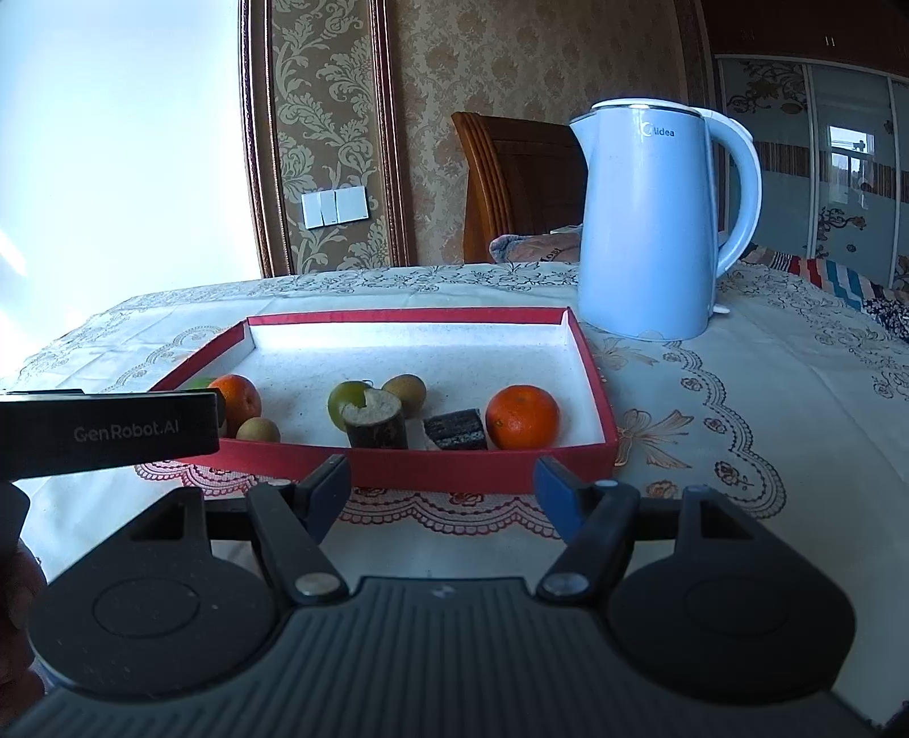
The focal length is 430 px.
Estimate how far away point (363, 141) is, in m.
0.997
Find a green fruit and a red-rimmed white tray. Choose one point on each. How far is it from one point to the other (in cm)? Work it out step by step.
Green fruit: at (347, 398), depth: about 25.6 cm
Red-rimmed white tray: at (455, 463), depth: about 19.8 cm
Difference across the image: about 6.9 cm
Depth difference = 25.6 - 19.8 = 5.8 cm
Distance = sqrt(difference across the image^2 + depth difference^2) = sqrt(6.9^2 + 5.8^2) = 9.0 cm
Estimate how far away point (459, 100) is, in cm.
117.0
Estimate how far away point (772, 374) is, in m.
0.284
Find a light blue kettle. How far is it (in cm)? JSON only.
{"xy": [654, 222], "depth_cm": 34.1}
